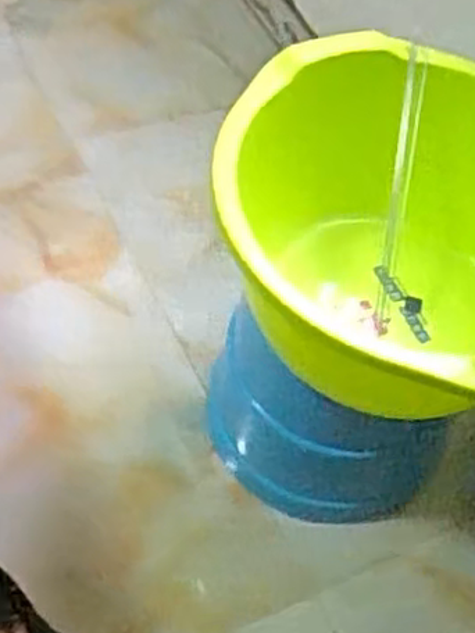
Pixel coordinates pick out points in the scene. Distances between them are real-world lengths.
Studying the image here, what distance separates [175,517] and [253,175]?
0.42 meters

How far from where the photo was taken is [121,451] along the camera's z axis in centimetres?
110.4

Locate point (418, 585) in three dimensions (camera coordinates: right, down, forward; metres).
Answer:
(0.214, 0.318, 1.039)

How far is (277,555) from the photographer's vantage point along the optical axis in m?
1.05

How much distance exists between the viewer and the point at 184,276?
4.109 feet

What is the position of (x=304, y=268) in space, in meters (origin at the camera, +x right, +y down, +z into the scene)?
(0.074, -0.051, 0.993)

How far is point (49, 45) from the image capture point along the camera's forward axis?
59.21 inches

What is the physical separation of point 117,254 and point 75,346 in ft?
0.52

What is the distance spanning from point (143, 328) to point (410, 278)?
372 mm

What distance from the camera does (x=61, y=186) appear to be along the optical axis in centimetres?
137.1

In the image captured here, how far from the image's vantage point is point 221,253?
126.4 centimetres

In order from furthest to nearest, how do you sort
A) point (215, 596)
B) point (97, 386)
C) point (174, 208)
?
1. point (174, 208)
2. point (97, 386)
3. point (215, 596)

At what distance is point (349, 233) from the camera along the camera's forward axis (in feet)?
3.29

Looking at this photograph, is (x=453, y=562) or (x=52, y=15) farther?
(x=52, y=15)

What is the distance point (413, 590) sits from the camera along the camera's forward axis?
103.6cm

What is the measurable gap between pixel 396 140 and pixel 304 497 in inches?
16.78

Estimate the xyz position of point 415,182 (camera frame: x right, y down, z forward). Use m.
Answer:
(0.193, -0.143, 0.982)

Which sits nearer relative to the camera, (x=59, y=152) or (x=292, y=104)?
(x=292, y=104)

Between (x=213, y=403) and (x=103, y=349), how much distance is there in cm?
16.3

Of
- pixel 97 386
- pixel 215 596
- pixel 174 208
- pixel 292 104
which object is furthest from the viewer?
pixel 174 208

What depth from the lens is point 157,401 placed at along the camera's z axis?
1.14 m

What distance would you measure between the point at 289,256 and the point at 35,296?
16.05 inches

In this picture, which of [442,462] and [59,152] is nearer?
[442,462]
